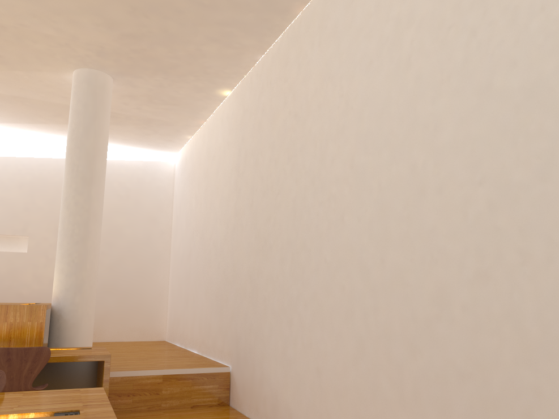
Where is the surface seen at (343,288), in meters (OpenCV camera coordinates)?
(0.41, 0.50, 3.19)

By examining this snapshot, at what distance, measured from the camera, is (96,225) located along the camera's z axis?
5358 millimetres

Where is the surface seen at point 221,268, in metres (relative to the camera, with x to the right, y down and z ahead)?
(-0.67, 0.68, 5.79)

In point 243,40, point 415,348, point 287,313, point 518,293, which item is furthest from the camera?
point 243,40

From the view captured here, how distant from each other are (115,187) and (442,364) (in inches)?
287

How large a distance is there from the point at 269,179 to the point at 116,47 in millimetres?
2118

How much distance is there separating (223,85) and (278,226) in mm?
2277

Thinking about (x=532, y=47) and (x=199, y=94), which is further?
(x=199, y=94)

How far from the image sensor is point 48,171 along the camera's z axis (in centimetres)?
821

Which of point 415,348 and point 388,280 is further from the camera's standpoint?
point 388,280

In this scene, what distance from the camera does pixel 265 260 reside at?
4.49 m

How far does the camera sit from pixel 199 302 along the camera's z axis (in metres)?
6.59

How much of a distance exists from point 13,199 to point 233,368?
5.02 m

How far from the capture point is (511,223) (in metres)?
2.00

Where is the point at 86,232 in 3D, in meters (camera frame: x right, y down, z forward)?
(-2.01, 0.25, 5.26)

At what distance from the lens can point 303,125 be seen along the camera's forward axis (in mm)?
3964

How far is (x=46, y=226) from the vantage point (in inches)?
318

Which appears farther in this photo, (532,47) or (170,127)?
(170,127)

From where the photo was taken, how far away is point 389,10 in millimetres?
2954

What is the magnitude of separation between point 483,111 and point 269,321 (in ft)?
8.83

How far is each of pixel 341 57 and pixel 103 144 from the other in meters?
3.15

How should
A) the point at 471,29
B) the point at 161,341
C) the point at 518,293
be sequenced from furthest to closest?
the point at 161,341
the point at 471,29
the point at 518,293

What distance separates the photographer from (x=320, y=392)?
3.35 m
